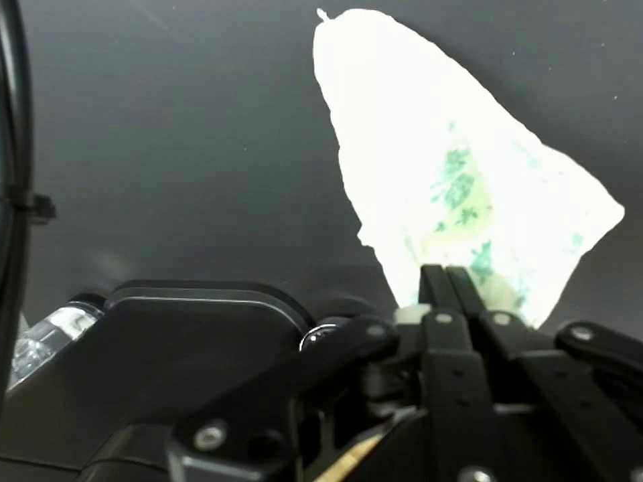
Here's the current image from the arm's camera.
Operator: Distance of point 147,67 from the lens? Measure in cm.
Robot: About 46 centimeters.
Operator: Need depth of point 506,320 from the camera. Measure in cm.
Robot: 12 centimeters, roughly.
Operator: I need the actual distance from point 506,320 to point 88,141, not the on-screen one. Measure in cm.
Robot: Estimated: 50 centimeters.
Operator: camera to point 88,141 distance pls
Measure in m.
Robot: Close to 0.52 meters.
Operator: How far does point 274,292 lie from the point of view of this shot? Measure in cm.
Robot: That's 53 centimeters.
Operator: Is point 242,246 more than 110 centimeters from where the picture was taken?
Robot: No
